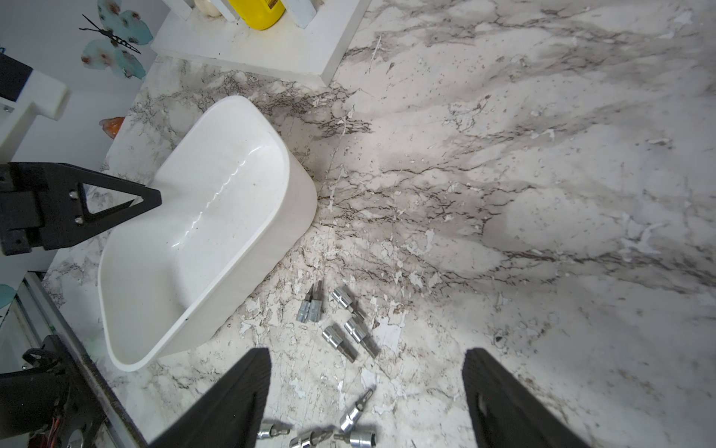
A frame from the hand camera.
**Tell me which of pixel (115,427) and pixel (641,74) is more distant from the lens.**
Pixel (115,427)

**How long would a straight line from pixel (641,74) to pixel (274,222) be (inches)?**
11.3 inches

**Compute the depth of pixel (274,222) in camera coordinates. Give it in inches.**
7.9 inches

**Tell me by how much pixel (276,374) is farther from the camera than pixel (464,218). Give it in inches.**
1.2 inches

